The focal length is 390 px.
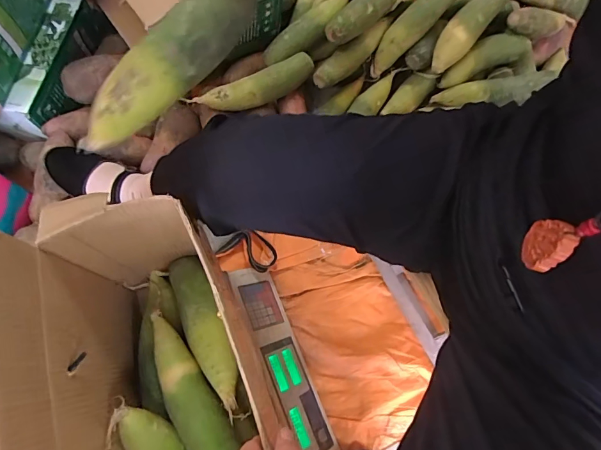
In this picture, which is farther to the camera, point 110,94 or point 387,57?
point 387,57

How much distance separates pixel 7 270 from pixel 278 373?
1.404ft

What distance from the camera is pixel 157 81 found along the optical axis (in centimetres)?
31.4

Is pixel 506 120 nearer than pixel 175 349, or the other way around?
pixel 506 120

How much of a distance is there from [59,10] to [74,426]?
29.71 inches

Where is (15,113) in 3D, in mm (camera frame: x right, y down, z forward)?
(-499, -195, 667)

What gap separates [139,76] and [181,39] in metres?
0.04

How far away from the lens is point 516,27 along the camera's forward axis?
74.7 cm

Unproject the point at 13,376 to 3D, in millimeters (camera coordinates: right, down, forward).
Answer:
(-203, 107, 273)

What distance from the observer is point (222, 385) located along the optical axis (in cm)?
42.8

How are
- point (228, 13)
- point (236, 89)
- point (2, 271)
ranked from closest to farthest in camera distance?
point (2, 271), point (228, 13), point (236, 89)

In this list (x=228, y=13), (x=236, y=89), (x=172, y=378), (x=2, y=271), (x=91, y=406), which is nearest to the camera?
(x=2, y=271)

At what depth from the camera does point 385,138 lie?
0.38m

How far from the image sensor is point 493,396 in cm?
33.9

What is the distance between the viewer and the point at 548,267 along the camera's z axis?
261 mm

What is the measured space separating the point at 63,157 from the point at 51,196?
0.07m

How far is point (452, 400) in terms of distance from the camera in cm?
34.8

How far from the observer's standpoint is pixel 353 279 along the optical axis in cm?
72.4

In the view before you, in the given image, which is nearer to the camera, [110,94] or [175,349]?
[110,94]

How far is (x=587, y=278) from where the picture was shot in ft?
0.78

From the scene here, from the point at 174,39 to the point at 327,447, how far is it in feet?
1.97

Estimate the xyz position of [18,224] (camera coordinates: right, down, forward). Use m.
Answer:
(-0.515, -0.001, 0.698)

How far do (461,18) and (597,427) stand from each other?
2.282ft
